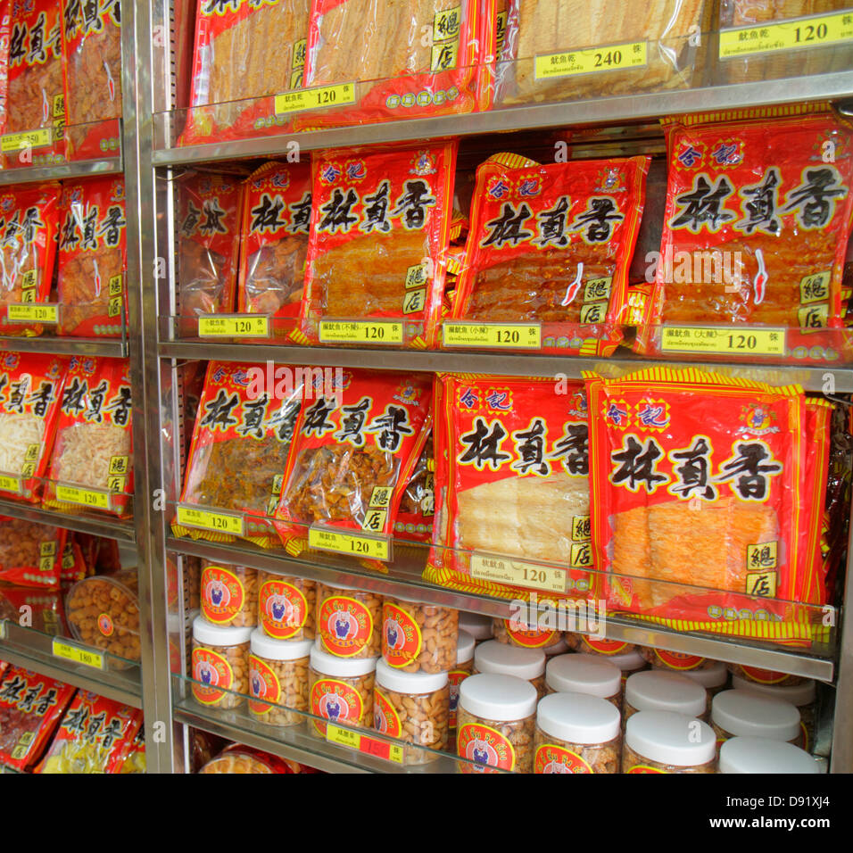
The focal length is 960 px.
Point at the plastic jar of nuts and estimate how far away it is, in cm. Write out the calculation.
Position in the image: (411, 709)
Edge pixels: (382, 658), (434, 757)
Size in pixels = sqrt((434 - 382)^2 + (757 - 658)^2) = 112 px
Real size: about 11.7 cm
Depth = focal length * real size / size in pixels = 960 * 11.7 / 112 = 100.3 cm
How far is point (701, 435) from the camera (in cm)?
84.2
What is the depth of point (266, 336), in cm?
103.2
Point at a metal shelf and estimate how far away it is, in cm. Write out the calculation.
Position in the image: (500, 606)
Edge pixels: (166, 541), (829, 671)
Size in pixels = sqrt((829 - 166)^2 + (671 - 541)^2) = 676 px
Real size: about 66.1 cm
Depth = focal length * real size / size in pixels = 960 * 66.1 / 676 = 93.9 cm
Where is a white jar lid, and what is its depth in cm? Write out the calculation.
Position in the image: (765, 757)
Edge pixels: (722, 753), (820, 763)
Size in pixels = sqrt((820 - 722)^2 + (763 - 753)^2) = 99 px
Real size: about 8.6 cm
Depth = focal length * real size / size in pixels = 960 * 8.6 / 99 = 83.4 cm
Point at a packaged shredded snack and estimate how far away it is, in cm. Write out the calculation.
Position in the image: (699, 501)
Edge pixels: (655, 368), (743, 635)
Size in pixels = sqrt((743 - 655)^2 + (635 - 368)^2) = 281 px
Real size: about 24.6 cm
Depth = focal length * real size / size in pixels = 960 * 24.6 / 281 = 84.0 cm
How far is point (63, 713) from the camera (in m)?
1.365
